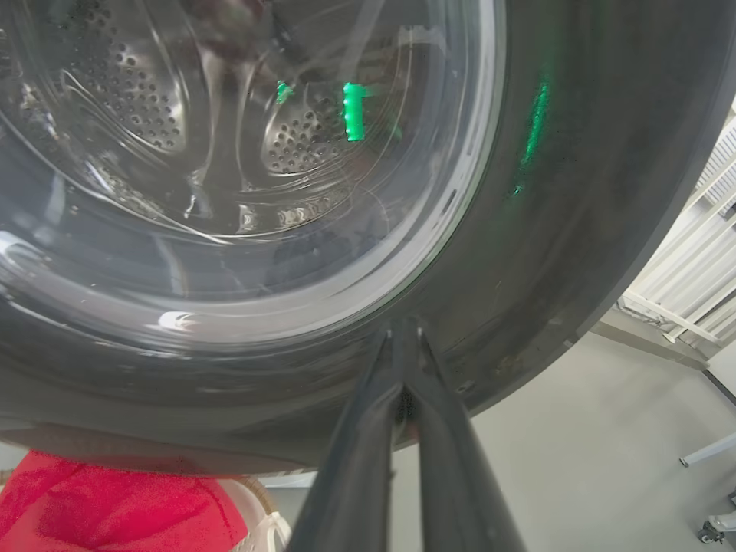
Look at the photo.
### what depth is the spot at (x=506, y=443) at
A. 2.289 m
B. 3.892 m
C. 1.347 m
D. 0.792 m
D.

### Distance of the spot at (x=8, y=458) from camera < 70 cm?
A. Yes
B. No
A.

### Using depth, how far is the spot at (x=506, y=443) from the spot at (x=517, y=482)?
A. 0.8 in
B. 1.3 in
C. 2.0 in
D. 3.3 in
D.

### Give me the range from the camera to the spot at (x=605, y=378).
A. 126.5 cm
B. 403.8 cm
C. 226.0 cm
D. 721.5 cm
A.

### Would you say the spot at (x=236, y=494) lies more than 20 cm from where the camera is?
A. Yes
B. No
A.

